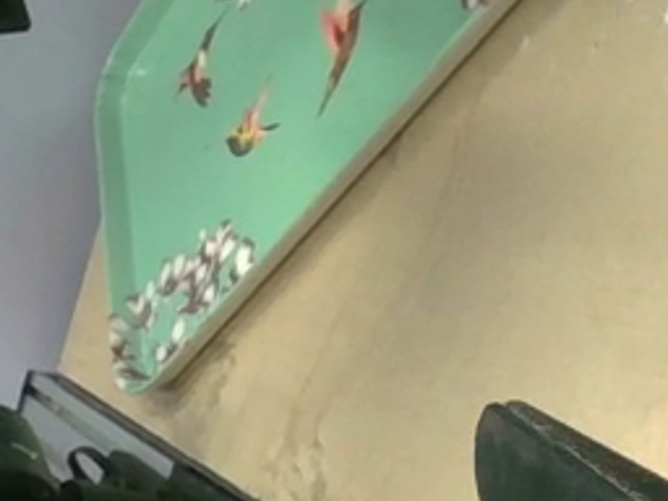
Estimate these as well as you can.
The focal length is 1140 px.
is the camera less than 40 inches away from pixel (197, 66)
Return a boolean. true
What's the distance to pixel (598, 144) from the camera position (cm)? 43.2 centimeters
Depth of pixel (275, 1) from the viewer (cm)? 66.7 centimeters
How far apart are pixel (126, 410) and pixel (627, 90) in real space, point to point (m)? 0.390 meters
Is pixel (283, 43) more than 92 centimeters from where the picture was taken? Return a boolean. false
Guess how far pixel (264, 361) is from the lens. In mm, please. 580 millimeters
